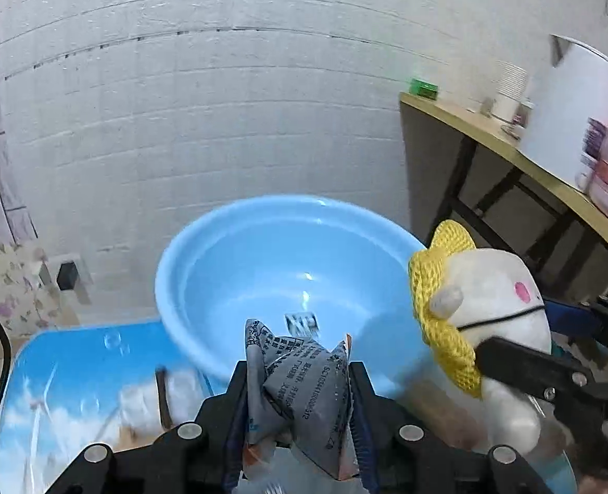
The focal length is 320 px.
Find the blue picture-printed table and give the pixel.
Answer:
(50, 389)

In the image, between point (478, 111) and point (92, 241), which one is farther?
point (478, 111)

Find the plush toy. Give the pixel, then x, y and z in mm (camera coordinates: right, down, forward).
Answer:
[490, 315], at (78, 26, 115)

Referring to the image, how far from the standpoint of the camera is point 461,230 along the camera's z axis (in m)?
0.164

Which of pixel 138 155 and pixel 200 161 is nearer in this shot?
pixel 138 155

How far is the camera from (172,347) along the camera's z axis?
29.3 centimetres

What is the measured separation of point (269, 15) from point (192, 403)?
647 millimetres

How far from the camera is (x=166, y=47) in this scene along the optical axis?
0.481 metres

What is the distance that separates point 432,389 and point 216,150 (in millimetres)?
599

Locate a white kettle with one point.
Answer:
[572, 101]

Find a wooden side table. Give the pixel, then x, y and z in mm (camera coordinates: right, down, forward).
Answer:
(531, 168), at (348, -133, 393)

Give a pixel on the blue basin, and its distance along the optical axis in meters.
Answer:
(276,274), 0.373 meters

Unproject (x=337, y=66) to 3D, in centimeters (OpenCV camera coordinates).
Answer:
(7.3, -39.2, 60.9)

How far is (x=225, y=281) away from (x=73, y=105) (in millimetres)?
515

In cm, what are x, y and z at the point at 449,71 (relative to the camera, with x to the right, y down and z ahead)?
(36.9, -46.3, 67.2)

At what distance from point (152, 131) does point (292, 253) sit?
433mm

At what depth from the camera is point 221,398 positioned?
0.088 metres

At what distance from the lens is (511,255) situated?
13.7cm

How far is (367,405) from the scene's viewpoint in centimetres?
8.6

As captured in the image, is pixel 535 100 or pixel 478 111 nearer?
pixel 535 100

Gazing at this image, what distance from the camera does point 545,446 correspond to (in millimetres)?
218

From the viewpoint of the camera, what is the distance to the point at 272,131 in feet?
2.180

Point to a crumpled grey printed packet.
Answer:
(302, 400)
